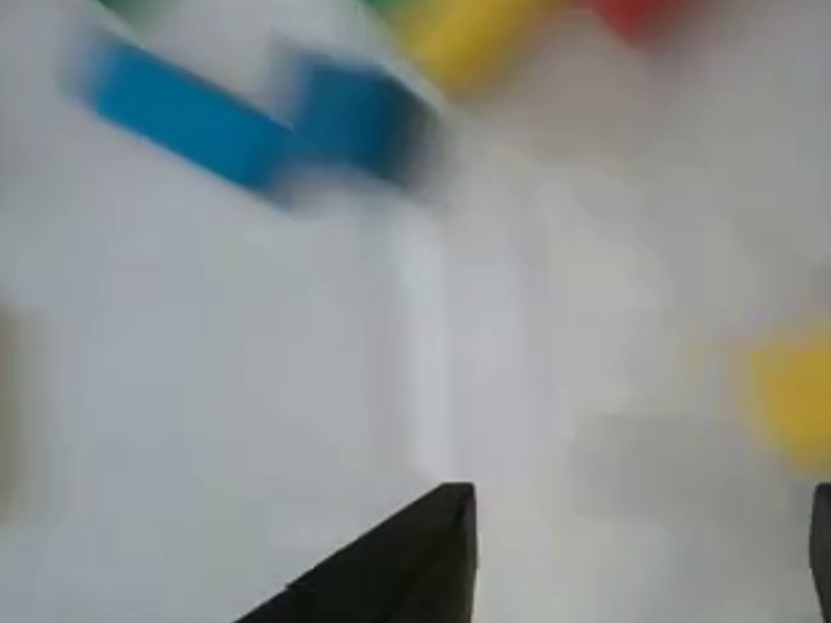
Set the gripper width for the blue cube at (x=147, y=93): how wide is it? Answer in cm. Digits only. 2.4
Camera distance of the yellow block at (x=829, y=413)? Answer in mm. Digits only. 214
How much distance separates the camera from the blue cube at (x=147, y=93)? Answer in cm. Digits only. 27.7
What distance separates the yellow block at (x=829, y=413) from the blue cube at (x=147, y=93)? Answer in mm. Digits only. 228
